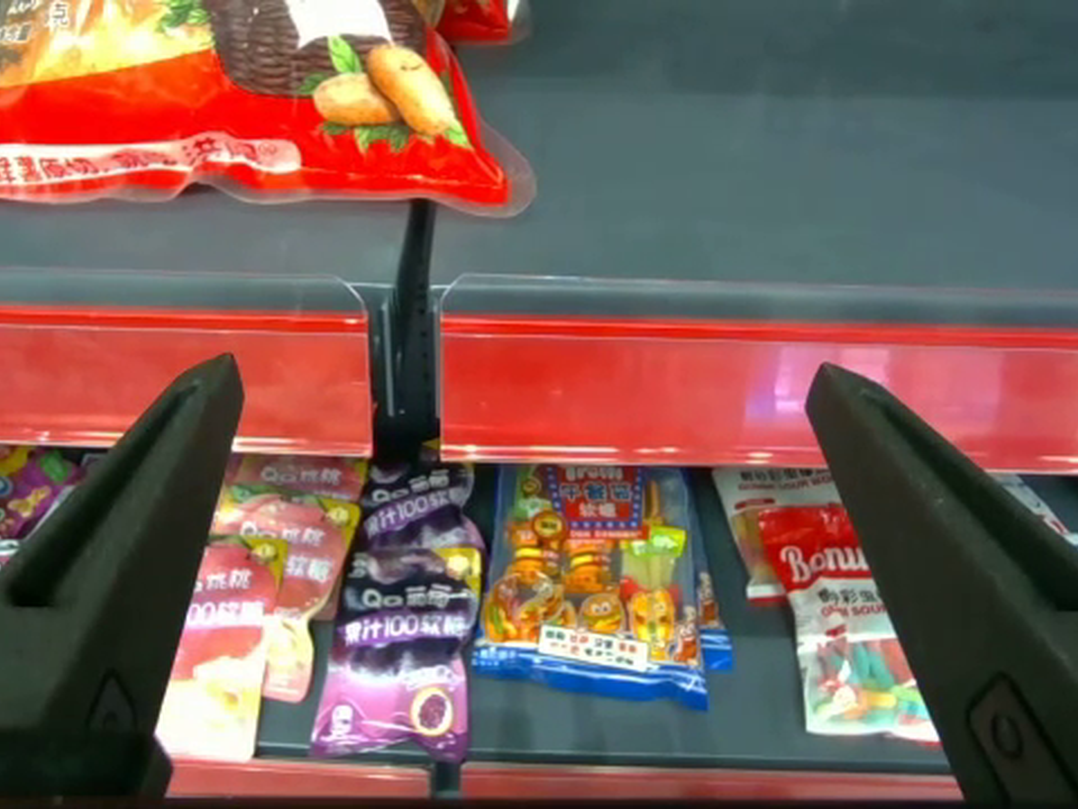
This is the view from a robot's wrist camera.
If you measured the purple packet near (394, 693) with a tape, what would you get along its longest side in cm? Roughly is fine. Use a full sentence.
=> Along its longest axis, the purple packet near (394, 693) measures 15 cm.
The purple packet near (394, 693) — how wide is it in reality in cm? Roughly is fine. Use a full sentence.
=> The breadth of the purple packet near (394, 693) is about 10 cm.
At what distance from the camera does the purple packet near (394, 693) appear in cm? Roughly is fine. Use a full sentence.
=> Along the camera's viewing axis, the purple packet near (394, 693) is 55 cm out.
